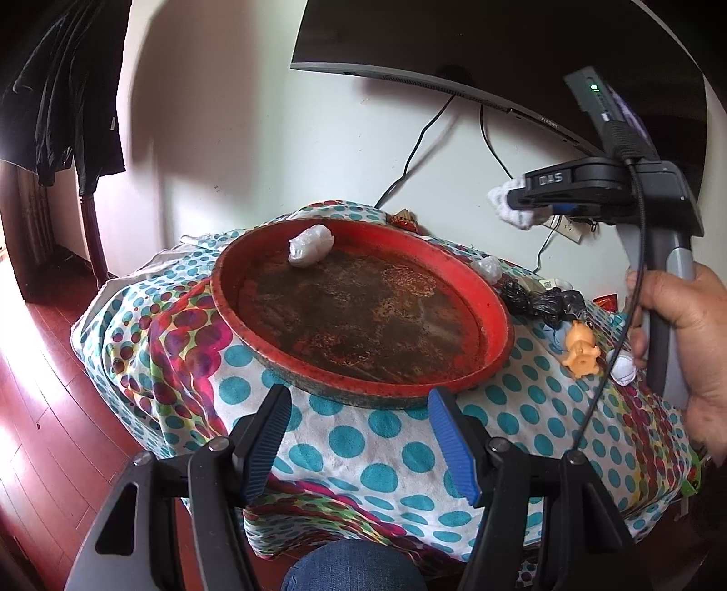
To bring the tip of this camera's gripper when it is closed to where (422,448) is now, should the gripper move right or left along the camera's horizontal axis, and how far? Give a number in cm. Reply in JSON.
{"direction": "right", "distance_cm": 4.6}

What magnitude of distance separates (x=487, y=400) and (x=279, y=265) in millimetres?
282

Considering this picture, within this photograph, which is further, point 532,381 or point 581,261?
point 581,261

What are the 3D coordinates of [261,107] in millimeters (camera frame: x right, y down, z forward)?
(-230, -490, 498)

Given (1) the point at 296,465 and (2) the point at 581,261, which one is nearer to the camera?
(1) the point at 296,465

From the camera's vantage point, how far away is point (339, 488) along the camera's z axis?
0.187 m

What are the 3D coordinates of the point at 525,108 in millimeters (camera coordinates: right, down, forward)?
(278, -342, 307)

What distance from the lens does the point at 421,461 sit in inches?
6.71

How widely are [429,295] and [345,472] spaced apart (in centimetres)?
25.4

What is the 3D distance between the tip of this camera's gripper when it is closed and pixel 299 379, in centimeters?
6.2

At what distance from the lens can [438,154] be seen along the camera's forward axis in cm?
48.3

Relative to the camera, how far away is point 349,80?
43.3 centimetres

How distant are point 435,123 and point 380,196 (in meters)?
0.201

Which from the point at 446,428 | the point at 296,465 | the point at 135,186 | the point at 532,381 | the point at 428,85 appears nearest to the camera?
the point at 446,428

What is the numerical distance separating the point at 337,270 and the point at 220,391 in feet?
0.730

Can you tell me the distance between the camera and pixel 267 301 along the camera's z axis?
278 millimetres

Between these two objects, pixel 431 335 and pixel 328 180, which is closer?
pixel 431 335

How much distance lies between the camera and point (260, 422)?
85mm

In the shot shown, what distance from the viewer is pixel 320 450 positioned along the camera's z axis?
16.7 cm

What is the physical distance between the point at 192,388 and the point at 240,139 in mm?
631

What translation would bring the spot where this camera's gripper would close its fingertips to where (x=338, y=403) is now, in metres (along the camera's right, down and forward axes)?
(-0.014, 0.031, 0.069)

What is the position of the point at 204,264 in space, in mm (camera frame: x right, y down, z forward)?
(-366, -118, 584)

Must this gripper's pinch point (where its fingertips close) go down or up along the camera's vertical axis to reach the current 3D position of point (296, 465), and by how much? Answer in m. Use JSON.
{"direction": "down", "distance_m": 0.070}

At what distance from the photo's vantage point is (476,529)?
154mm

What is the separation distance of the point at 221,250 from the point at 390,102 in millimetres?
509

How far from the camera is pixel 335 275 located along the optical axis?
1.142ft

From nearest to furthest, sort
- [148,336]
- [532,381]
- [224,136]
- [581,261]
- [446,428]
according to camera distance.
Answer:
[446,428], [148,336], [532,381], [581,261], [224,136]
